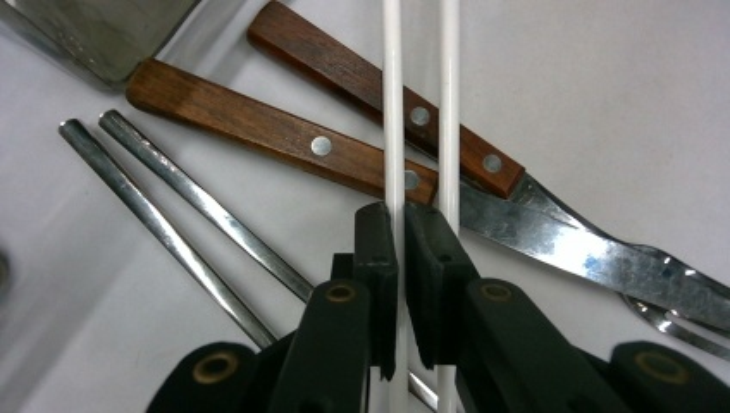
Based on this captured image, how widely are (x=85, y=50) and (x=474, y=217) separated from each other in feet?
0.383

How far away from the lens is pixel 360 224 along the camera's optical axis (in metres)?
0.088

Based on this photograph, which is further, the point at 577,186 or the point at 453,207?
the point at 577,186

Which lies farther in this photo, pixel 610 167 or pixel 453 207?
pixel 610 167

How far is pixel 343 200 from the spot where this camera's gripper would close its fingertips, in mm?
20

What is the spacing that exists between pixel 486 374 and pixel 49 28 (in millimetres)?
119

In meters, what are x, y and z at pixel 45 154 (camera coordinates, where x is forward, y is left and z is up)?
(0.115, 0.099, 0.016)

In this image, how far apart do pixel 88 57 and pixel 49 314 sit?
0.243ft

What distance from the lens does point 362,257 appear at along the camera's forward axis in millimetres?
75

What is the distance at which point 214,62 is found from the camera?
12.2 centimetres

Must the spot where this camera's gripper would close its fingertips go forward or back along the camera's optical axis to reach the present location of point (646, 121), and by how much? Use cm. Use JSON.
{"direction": "forward", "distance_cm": 2.0}

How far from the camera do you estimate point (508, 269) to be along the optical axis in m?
0.121

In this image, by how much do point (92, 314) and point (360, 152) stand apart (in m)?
0.092

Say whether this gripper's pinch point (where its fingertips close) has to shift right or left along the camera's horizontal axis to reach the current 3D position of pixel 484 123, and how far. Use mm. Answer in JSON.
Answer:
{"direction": "right", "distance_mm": 31}

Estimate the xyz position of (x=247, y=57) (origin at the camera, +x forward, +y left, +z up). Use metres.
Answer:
(0.124, 0.039, 0.050)

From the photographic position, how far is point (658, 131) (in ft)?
0.437

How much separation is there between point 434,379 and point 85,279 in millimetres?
105

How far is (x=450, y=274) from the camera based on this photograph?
2.82 inches

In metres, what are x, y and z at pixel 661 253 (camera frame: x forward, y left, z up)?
(0.122, -0.098, -0.015)

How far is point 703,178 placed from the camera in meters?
0.132

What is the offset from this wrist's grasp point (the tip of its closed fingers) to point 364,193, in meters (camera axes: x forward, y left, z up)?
(0.007, 0.010, 0.012)

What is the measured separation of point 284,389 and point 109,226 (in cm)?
9.6

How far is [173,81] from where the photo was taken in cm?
11.0

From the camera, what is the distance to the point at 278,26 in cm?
11.6

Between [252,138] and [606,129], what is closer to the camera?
[252,138]
